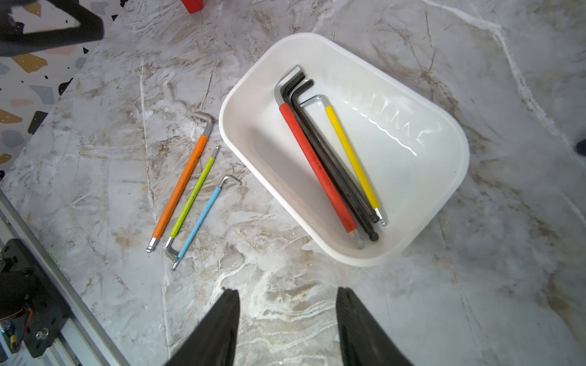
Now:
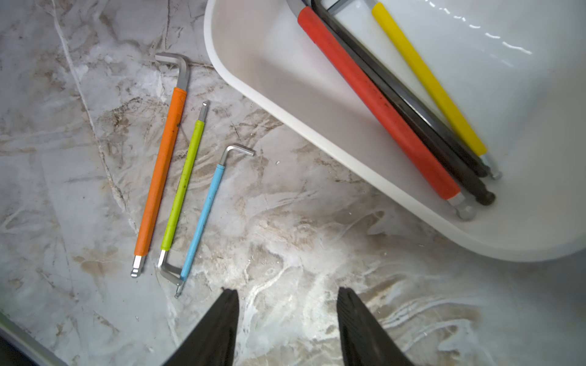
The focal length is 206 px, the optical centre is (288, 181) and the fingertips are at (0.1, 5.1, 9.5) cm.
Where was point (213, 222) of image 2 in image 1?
[206, 224]
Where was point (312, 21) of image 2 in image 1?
[287, 112]
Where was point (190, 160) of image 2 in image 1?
[200, 181]
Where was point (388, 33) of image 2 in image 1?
[333, 124]
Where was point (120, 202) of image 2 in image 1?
[151, 200]
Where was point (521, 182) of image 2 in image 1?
[398, 228]
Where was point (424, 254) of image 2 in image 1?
[335, 269]
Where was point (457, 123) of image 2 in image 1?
[363, 186]
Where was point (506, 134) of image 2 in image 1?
[394, 197]
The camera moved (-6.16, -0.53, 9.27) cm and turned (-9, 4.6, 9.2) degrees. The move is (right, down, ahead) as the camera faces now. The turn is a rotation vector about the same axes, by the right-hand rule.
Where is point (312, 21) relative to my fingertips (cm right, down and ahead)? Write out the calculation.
In image 1: (287, 112)
Lens distortion: small
Without the rotation = (287, 112) rotated by (9, -4.6, -9.2) degrees = (255, 76)
Parallax in x = 255 - 312 = -57 px
Pixels from centre = 255 - 288 = -33 px
Depth = (focal length · move right - pixels from centre · move ahead) / parallax = (206 · (-6.16) - (-33) · 9.27) / (-57) = (-1268.96 - (-305.91)) / (-57) = -963.05 / (-57) = 16.9 cm
Right of the camera ≈ 2.0 cm
Down from the camera ≈ -12.3 cm
Offset = (right, down, depth) - fingertips = (2.0, -12.3, 16.9) - (0.1, 5.1, 9.5) = (1.9, -17.4, 7.4) cm
Between the fingers? no
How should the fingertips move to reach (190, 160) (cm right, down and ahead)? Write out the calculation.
In image 1: (200, 181)
Lens distortion: small
Without the rotation = (200, 181) rotated by (9, -4.6, -9.2) degrees = (178, 164)
Parallax in x = 178 - 190 = -12 px
Pixels from centre = 178 - 288 = -110 px
Depth = (focal length · move right - pixels from centre · move ahead) / parallax = (206 · (-6.16) - (-110) · 9.27) / (-12) = (-1268.96 - (-1019.7)) / (-12) = -249.26 / (-12) = 20.8 cm
Right of the camera = (x - centre x) · depth / focal length = (190 - 288) · 20.8 / 206 = -9.9 cm
Down from the camera = (y - centre y) · depth / focal length = (160 - 181) · 20.8 / 206 = -2.1 cm
Offset = (right, down, depth) - fingertips = (-9.9, -2.1, 20.8) - (0.1, 5.1, 9.5) = (-10.0, -7.2, 11.3) cm
Between the fingers? no
